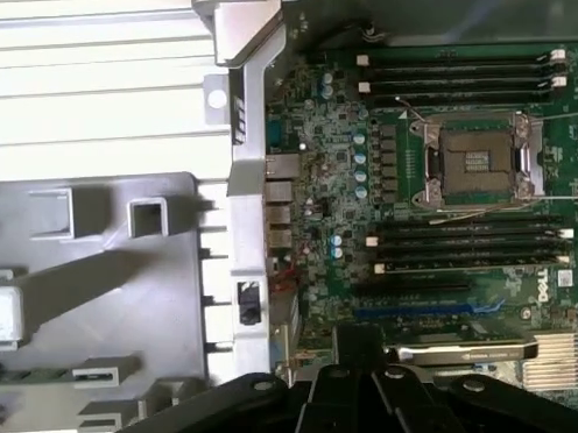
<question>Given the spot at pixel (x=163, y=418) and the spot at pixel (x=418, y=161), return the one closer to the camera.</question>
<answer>the spot at pixel (x=163, y=418)</answer>
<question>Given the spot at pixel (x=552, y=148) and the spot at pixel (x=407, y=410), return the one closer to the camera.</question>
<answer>the spot at pixel (x=407, y=410)</answer>
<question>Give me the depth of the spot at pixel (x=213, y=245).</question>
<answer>approximately 38.5cm</answer>
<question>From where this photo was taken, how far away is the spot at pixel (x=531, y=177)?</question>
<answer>approximately 34.2cm</answer>
